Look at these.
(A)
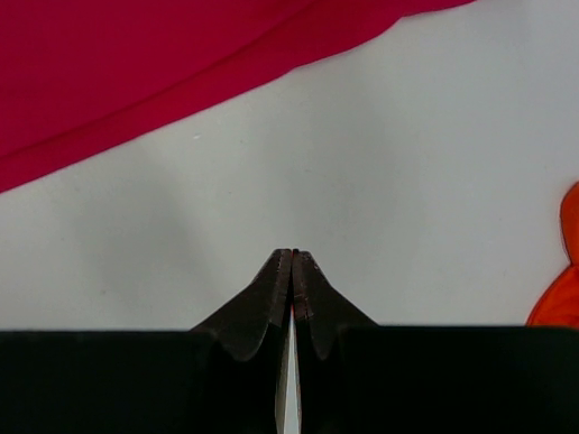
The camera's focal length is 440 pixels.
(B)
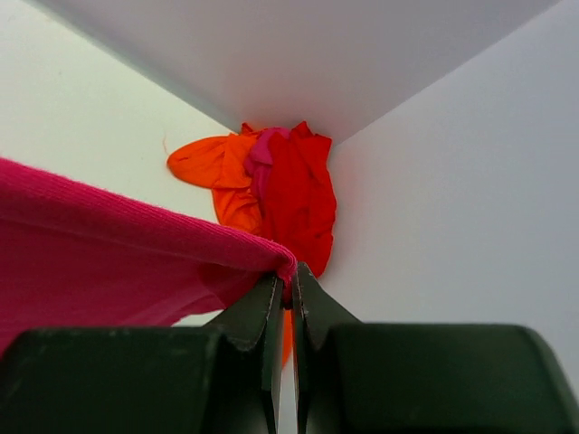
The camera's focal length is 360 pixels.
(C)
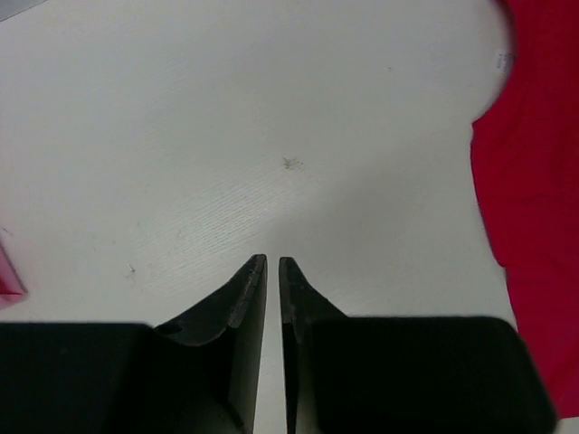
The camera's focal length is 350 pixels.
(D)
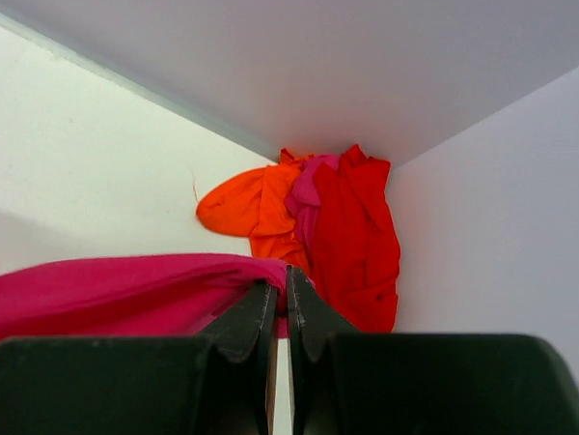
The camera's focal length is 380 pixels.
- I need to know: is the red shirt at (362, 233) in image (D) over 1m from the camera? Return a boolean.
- false
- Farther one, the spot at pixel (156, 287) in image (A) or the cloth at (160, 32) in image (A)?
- the spot at pixel (156, 287) in image (A)
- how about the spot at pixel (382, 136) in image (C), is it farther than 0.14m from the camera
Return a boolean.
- true
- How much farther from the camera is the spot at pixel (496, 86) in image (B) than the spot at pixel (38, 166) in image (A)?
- 0.201m
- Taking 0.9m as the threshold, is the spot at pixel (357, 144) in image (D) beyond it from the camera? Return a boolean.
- false
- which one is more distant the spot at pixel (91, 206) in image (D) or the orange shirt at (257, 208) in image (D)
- the orange shirt at (257, 208) in image (D)
